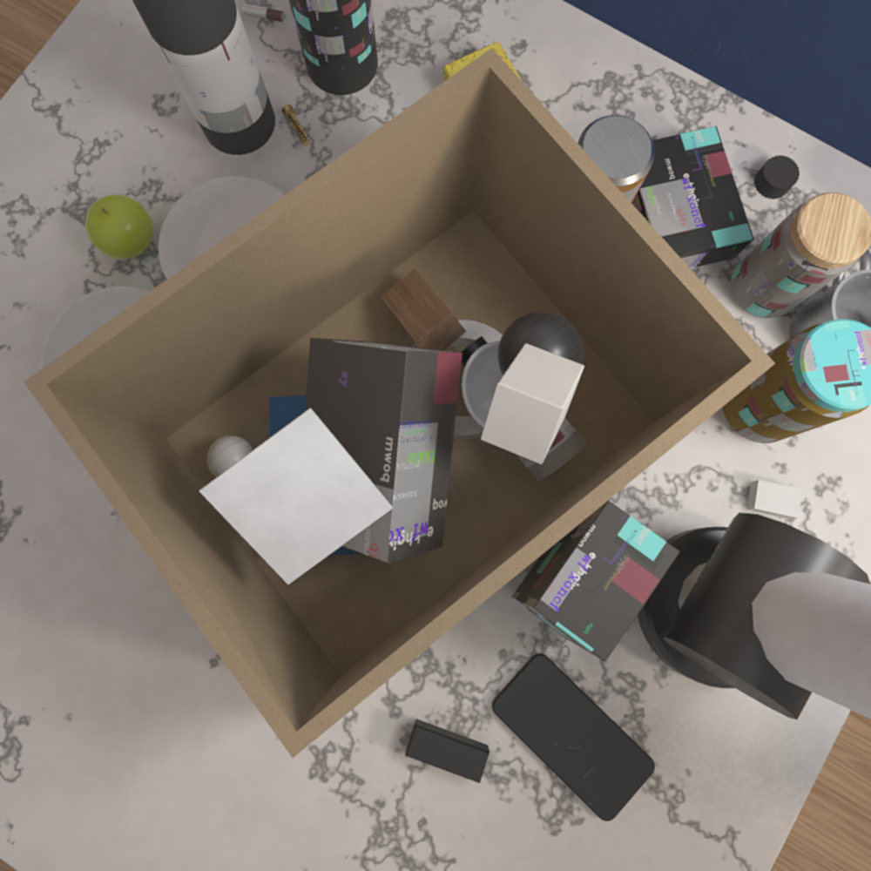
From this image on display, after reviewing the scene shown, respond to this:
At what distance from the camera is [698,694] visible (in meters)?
0.658

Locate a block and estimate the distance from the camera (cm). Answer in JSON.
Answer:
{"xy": [448, 751], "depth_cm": 62.4}

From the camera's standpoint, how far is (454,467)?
0.690 meters

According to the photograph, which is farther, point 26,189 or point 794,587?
point 26,189

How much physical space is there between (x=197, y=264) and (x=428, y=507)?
24.5cm

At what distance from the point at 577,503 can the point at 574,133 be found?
46.0cm

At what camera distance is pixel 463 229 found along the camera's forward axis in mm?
730

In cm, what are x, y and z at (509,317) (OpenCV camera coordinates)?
(7.4, -11.7, 71.5)

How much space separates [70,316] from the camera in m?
0.696

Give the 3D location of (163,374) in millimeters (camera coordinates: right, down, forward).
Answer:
(-218, -49, 580)

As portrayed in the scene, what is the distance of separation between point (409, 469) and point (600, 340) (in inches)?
9.86

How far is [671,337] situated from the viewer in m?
0.557

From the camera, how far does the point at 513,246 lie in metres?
0.706

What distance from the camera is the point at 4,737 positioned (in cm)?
65.0

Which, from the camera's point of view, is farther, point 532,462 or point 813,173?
point 813,173

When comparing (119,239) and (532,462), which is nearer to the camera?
(532,462)

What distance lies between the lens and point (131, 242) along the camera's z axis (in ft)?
2.258

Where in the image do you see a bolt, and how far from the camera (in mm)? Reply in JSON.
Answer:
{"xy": [295, 124], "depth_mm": 743}

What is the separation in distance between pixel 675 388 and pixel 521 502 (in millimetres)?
175
